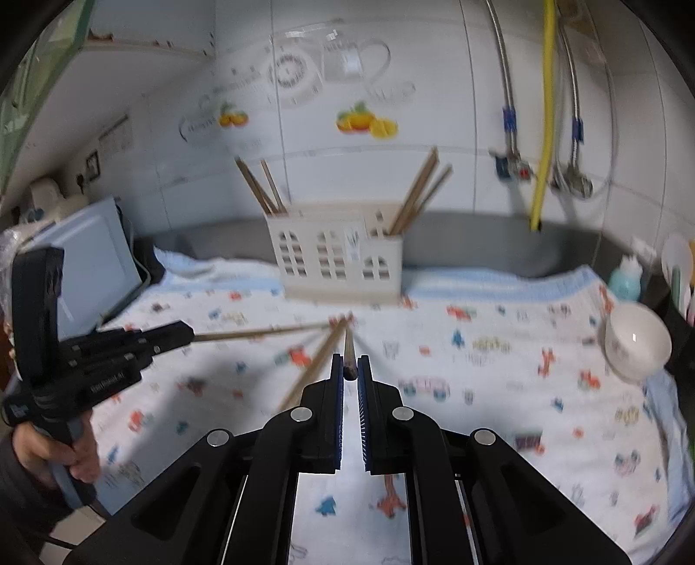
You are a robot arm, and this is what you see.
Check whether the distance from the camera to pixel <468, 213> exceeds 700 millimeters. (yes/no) No.
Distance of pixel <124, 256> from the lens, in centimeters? It's roughly 47.2 centimeters from the lens.
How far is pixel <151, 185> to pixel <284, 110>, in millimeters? About 376 millimeters apart.
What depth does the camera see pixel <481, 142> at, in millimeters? Close to 346 millimeters.
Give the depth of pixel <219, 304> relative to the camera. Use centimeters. Roughly 43.4 centimeters from the viewpoint.
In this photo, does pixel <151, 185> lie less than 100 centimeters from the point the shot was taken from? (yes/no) Yes.
